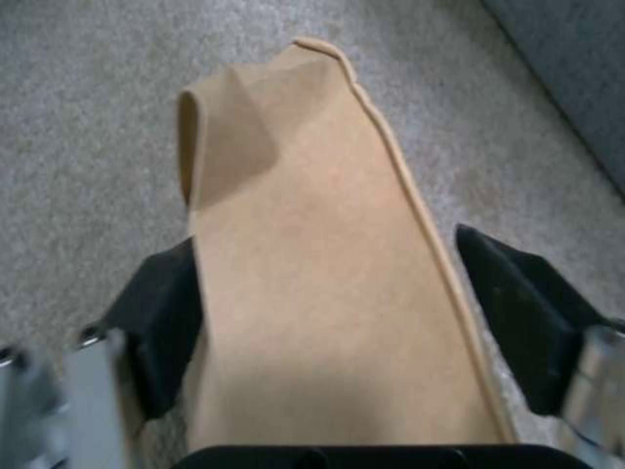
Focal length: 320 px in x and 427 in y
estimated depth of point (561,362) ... 7.9 centimetres
